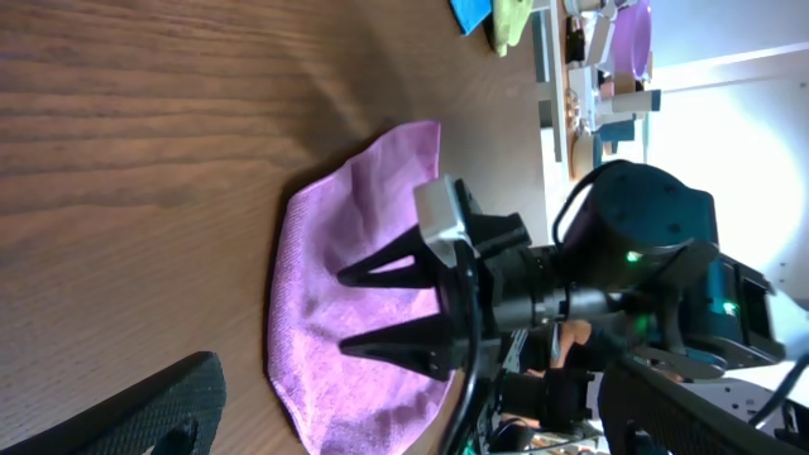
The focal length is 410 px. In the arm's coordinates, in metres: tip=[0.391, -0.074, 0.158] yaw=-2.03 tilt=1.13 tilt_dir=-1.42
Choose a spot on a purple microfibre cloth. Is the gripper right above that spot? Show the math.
Purple microfibre cloth: at (360, 403)
Where the gripper would land: (68, 317)
Error right in the picture: about 0.225 m
Error up in the picture: about -0.099 m
Picture right, in the arm's axes = (cos(yaw), sin(yaw)) = (cos(-2.03), sin(-2.03)) = (-0.443, -0.896)
Picture up, in the arm's axes = (-sin(yaw), cos(yaw)) = (0.896, -0.443)
Move = error right * picture right + error up * picture up = 0.225 * (-0.443, -0.896) + (-0.099) * (0.896, -0.443) = (-0.188, -0.158) m
New position = tip + move = (0.391, -0.074) + (-0.188, -0.158) = (0.203, -0.232) m
Length of the move = sqrt((-0.188)^2 + (-0.158)^2) = 0.246 m
Lined up (within 0.02 m)? 0.246 >= 0.02, so no
